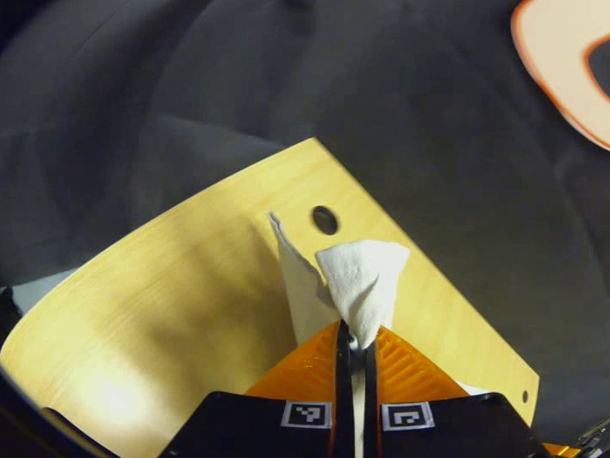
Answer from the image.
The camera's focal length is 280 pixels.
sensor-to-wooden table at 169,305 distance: 27.9 cm
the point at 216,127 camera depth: 49.2 cm
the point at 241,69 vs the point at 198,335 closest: The point at 198,335
